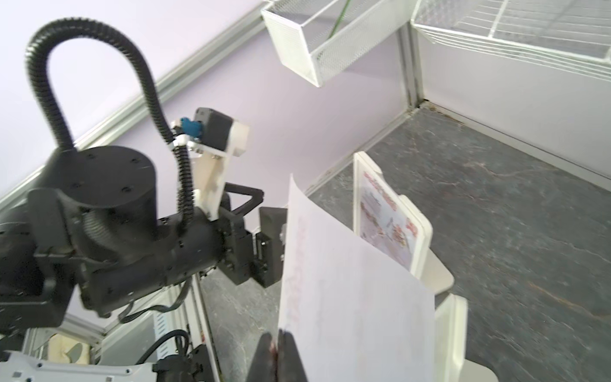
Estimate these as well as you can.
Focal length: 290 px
From the camera, pixel (521, 301) is more distant than pixel (420, 230) by four inches.
Looking through the camera, pixel (286, 141) is about twenty-six inches away.
Taking depth into account, pixel (205, 325) and pixel (521, 301) are twenty-two inches apart.
The actual distance between pixel (286, 141) and pixel (435, 196) is close to thirteen inches.
The image puts pixel (303, 7) at a depth of twenty-one inches.
Pixel (600, 178) has a depth from the camera of twenty-one inches.
From where the picture was taken, pixel (205, 325) is about twenty-four inches away.
